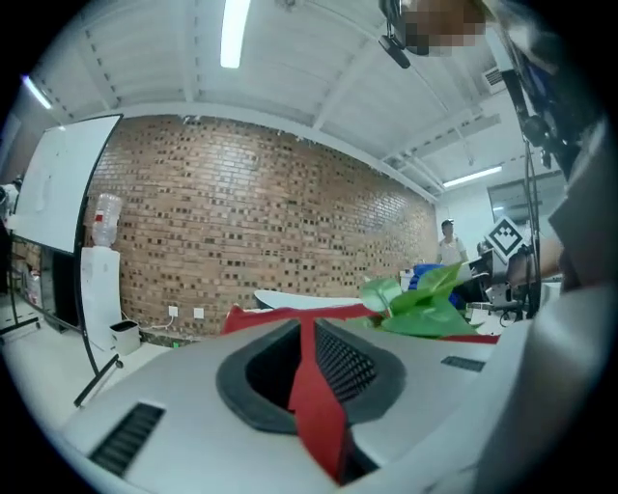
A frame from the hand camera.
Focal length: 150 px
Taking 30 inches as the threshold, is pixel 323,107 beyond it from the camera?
Yes
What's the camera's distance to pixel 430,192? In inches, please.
Roughly 138.3 inches
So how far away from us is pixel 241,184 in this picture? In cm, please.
Roughly 147.3 centimeters
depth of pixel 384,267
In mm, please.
Roughly 2285 millimeters
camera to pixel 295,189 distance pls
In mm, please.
Roughly 1734 millimeters
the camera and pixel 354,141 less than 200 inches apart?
Yes
